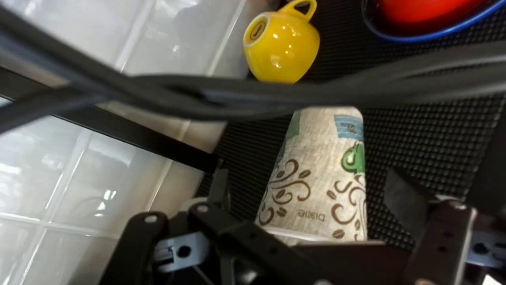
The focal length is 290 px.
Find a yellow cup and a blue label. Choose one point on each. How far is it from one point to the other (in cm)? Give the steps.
Yellow cup: pixel (282, 37), depth ~ 32.6 cm
Blue label: pixel (348, 123), depth ~ 22.4 cm
Gap in the image plane ~ 11.3 cm
Depth gap = 32.6 - 22.4 = 10.2 cm
Distance = sqrt(gap in the image plane**2 + depth gap**2) = sqrt(11.3**2 + 10.2**2) = 15.2 cm
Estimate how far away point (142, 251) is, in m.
0.090
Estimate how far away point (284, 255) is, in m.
0.082
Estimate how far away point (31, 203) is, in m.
0.318
